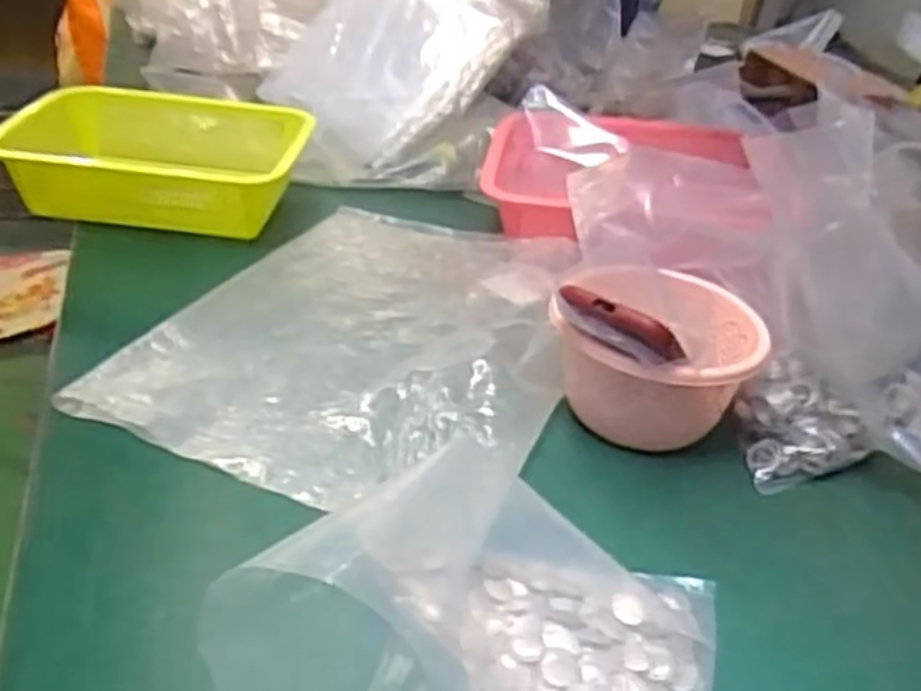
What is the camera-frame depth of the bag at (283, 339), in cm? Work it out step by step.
Edge pixels: (67, 384), (526, 457)
Physical size across the line of sight ≈ 36.9 cm
Size in pixels = sqrt((526 - 67)^2 + (457 - 384)^2) = 465 px
Focal length ≈ 910 px
Distance from the camera = focal length * physical size / size in pixels = 910 * 36.9 / 465 = 72.2 cm
